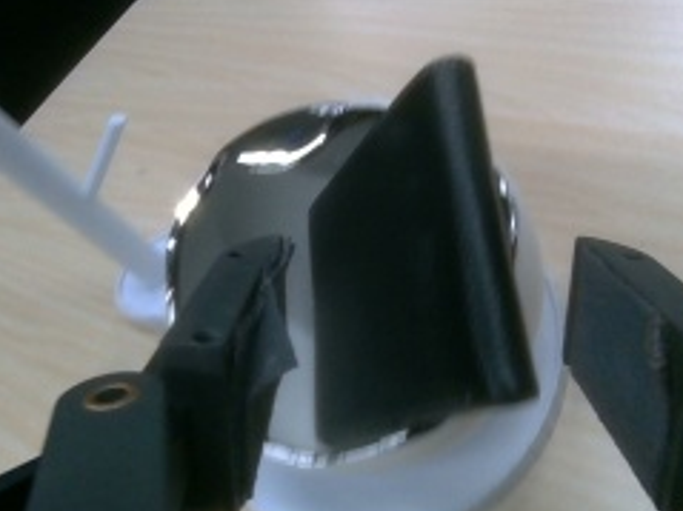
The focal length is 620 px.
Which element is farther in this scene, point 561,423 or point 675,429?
point 561,423

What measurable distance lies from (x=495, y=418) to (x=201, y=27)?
430mm

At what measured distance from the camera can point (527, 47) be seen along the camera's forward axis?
1.201 feet

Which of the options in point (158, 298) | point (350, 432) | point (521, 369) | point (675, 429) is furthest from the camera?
point (158, 298)

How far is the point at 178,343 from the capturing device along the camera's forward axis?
0.073m

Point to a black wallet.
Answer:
[410,241]

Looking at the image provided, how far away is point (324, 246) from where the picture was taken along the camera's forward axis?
211 millimetres

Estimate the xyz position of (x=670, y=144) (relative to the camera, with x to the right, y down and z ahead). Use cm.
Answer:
(15.9, -5.4, 29.2)

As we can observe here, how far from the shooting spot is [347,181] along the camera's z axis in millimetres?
201

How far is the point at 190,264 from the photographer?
226 mm

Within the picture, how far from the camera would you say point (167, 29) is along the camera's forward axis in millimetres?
554

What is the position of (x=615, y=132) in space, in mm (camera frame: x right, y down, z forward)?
(140, -63, 308)

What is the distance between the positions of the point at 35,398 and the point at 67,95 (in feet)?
1.000

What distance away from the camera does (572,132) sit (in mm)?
319

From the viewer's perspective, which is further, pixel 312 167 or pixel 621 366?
pixel 312 167

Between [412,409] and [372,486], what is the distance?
0.087 m

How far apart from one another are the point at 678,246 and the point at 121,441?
26.3cm

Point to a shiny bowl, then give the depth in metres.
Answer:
(252, 167), 0.216 metres

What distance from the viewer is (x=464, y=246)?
0.155 meters
